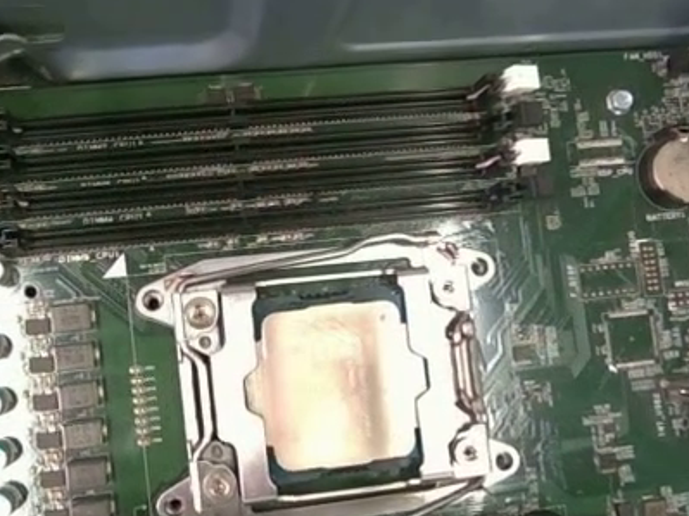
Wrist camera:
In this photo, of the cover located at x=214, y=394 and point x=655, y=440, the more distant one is point x=655, y=440.
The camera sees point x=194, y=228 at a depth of 7 in.
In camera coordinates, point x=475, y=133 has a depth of 8 in.
